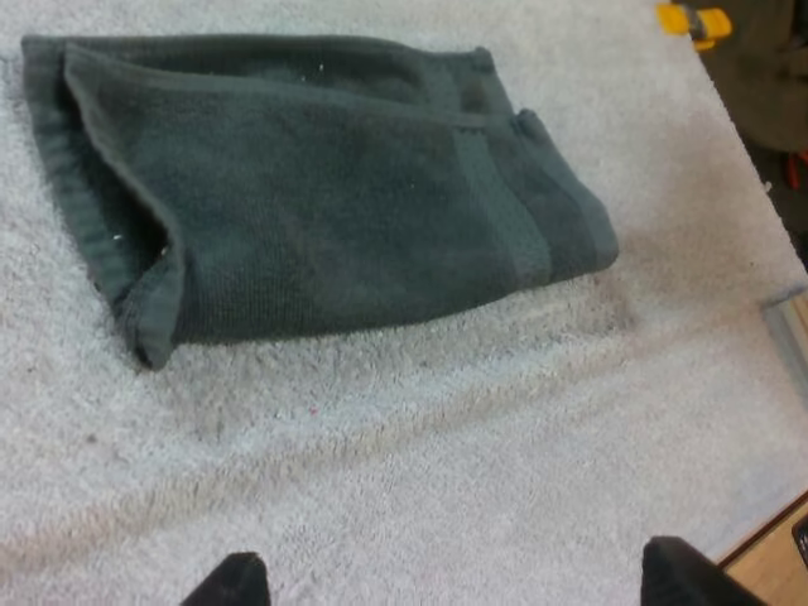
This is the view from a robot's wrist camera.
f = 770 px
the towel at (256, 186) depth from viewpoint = 357 millimeters
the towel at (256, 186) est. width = 155 millimeters
